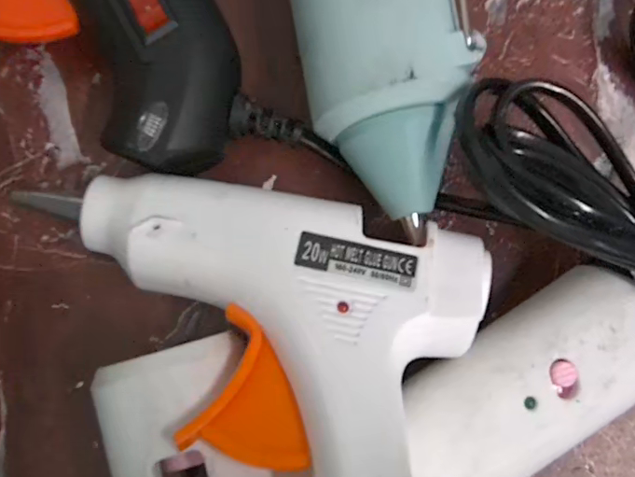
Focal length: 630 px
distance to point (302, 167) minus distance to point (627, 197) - 2.9 cm
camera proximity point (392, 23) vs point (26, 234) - Point (392, 23)
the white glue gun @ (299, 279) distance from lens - 14.9 cm
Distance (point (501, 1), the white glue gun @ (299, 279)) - 10.7 cm
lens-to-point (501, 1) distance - 19.3 cm
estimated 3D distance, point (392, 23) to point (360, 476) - 9.6 cm
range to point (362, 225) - 16.3 cm
